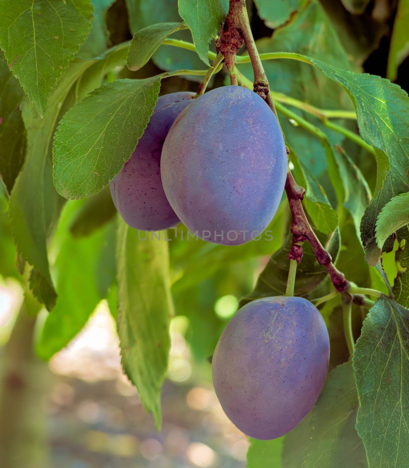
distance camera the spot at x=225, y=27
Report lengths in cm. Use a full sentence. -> Seen from the camera, the spot at x=225, y=27 lies at a depth of 29.6 cm.
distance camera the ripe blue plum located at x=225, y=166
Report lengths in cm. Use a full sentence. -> Seen from the camera, the ripe blue plum located at x=225, y=166 lies at a depth of 26.9 cm.
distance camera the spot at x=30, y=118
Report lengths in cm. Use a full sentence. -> Seen from the camera, the spot at x=30, y=118 lies at a depth of 34.0 cm.
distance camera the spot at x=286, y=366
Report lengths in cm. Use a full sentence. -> Seen from the camera, the spot at x=286, y=366 lies at a depth of 29.1 cm.
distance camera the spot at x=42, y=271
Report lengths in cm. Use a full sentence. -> Seen from the camera, the spot at x=42, y=271 lies at a depth of 36.2 cm.
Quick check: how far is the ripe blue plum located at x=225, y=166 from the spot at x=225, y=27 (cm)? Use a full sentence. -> The segment joining the ripe blue plum located at x=225, y=166 and the spot at x=225, y=27 has a length of 6.1 cm.
